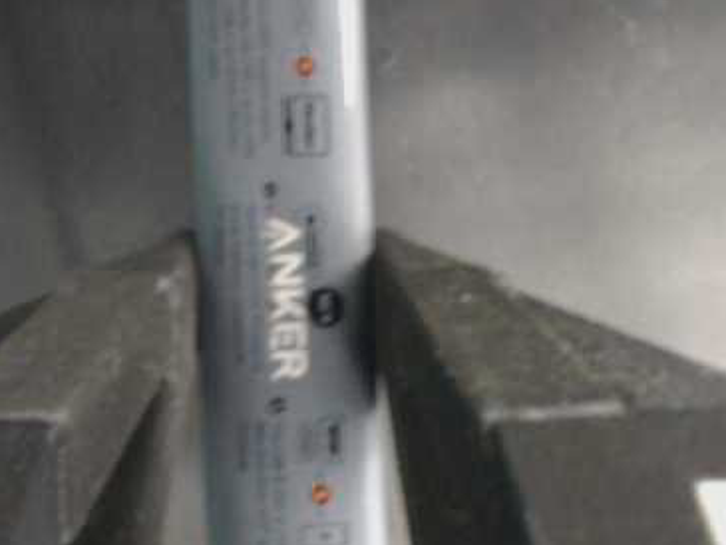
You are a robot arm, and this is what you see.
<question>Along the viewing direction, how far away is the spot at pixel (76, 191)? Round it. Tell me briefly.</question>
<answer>Somewhere near 9 inches.</answer>
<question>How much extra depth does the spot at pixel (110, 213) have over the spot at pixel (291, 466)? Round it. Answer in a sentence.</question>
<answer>The spot at pixel (110, 213) is 3 inches farther back.</answer>
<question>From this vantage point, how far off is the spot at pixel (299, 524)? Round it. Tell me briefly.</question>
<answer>Close to 6 inches.</answer>
